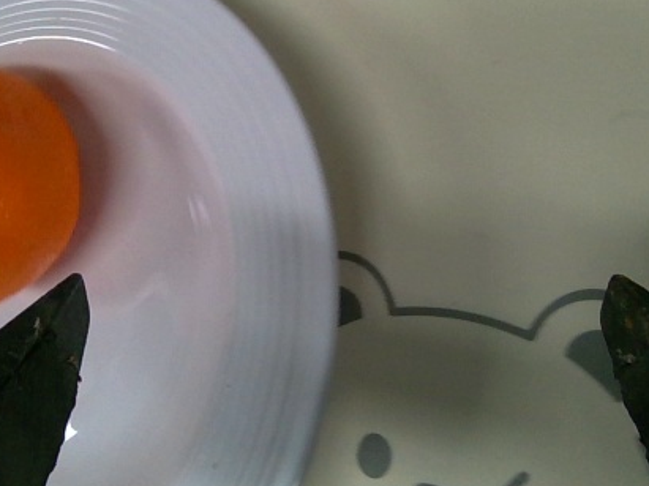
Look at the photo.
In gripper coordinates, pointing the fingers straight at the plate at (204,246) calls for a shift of 3 centimetres to the left and 5 centimetres down.
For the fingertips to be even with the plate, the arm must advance 8 centimetres.
